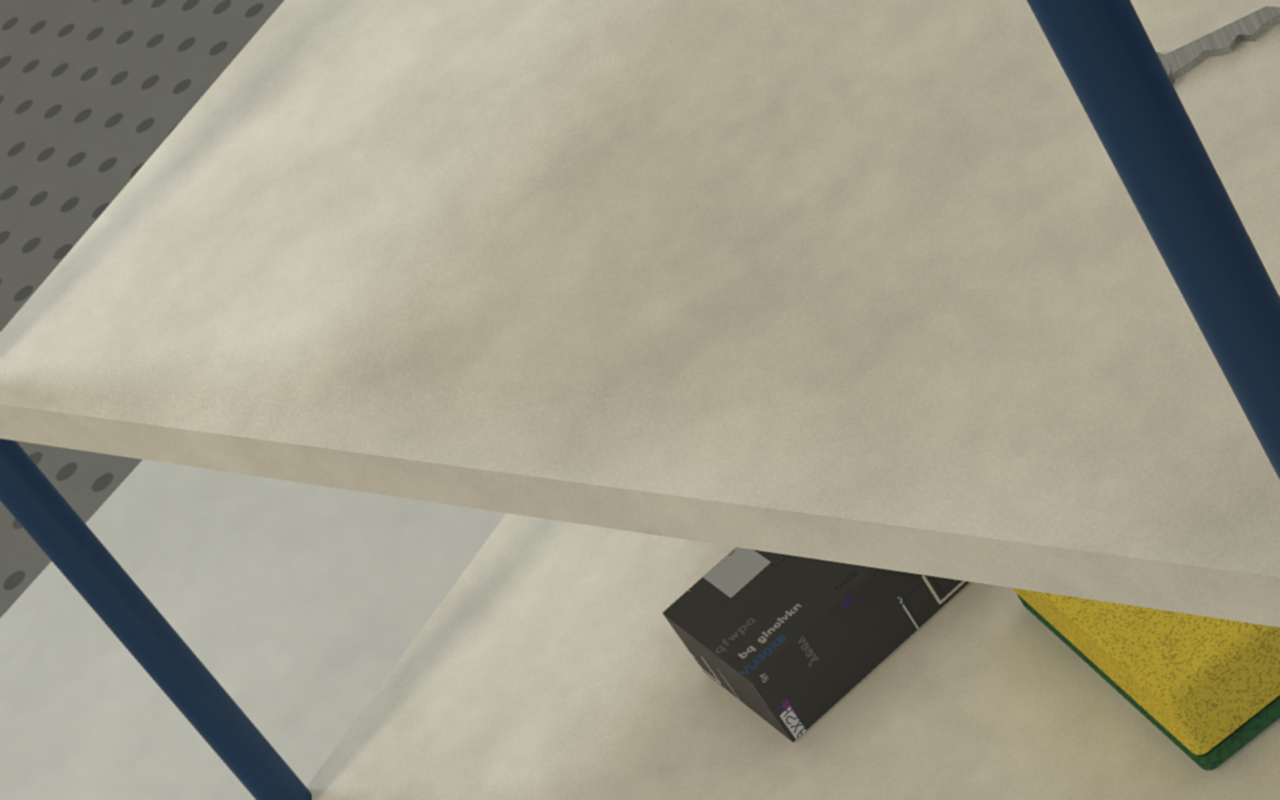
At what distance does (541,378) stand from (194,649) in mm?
416

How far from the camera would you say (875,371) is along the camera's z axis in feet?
2.506

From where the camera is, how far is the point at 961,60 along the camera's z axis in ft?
2.756

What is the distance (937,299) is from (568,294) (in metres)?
0.119

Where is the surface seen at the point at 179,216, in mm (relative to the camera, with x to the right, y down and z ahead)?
(-139, -55, 985)

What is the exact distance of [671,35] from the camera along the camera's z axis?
92.1cm

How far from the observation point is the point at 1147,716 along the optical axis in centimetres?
92.0

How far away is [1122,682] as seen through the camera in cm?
91.9

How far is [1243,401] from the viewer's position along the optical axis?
59.9cm

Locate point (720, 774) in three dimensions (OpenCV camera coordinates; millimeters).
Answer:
(24, 114, 995)

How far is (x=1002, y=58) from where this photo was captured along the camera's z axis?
2.729 ft

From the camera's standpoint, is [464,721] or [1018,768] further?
[464,721]

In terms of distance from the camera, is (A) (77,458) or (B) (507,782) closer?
(B) (507,782)

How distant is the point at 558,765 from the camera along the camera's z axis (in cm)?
103.4

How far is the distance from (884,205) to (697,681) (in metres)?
0.263

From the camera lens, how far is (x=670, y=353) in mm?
809

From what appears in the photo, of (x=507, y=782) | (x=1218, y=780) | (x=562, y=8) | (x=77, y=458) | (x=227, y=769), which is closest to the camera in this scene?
(x=1218, y=780)

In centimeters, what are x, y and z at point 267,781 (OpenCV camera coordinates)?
(-12.2, 12.5, 106.8)

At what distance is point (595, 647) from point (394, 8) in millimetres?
218

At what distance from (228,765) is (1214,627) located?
1.126 feet

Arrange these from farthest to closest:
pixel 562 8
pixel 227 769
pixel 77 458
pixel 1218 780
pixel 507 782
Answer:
pixel 77 458, pixel 227 769, pixel 507 782, pixel 562 8, pixel 1218 780

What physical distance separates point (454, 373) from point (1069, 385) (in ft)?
0.623

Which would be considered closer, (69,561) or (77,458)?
(69,561)
